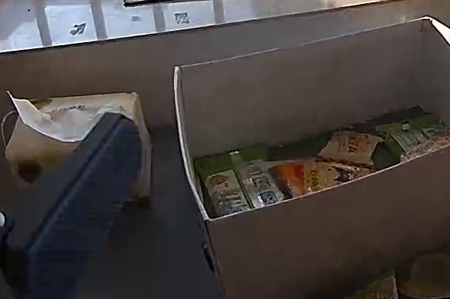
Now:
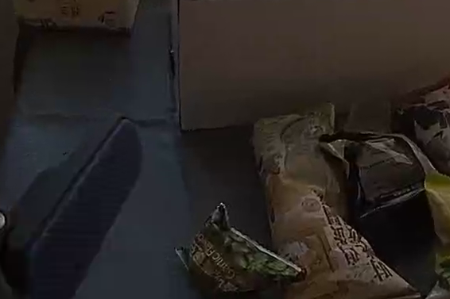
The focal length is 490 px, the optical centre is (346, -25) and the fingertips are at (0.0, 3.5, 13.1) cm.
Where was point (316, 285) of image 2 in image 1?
out of view
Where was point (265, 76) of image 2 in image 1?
[315, 261]
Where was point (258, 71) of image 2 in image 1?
[307, 260]
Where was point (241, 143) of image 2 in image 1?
out of view
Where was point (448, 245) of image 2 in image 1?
out of view
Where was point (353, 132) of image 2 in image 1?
out of view
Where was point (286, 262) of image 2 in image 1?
out of view
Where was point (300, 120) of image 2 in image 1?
out of view
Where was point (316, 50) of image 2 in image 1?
[365, 226]
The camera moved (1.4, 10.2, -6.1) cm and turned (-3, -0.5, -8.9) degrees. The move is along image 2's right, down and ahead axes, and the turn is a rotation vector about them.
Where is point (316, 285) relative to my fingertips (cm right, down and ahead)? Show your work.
Same point in image 1: out of view, so can't triangulate
Depth ≈ 22.4 cm
Right of the camera ≈ -1.6 cm
Down from the camera ≈ 16.7 cm
Offset = (right, down, depth) − fingertips = (-1.6, 16.7, 22.4) − (0.0, 3.5, 13.1) = (-1.6, 13.2, 9.3) cm
Would closing now pinch that exact spot? no
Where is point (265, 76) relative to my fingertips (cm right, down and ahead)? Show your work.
Same point in image 1: (315, 261)
Lens distortion: too large to triangulate
Depth ≈ 37.7 cm
Right of the camera ≈ -6.3 cm
Down from the camera ≈ 8.0 cm
Offset = (right, down, depth) − fingertips = (-6.3, 8.0, 37.7) − (0.0, 3.5, 13.1) = (-6.3, 4.5, 24.6) cm
Would closing now pinch that exact spot? no
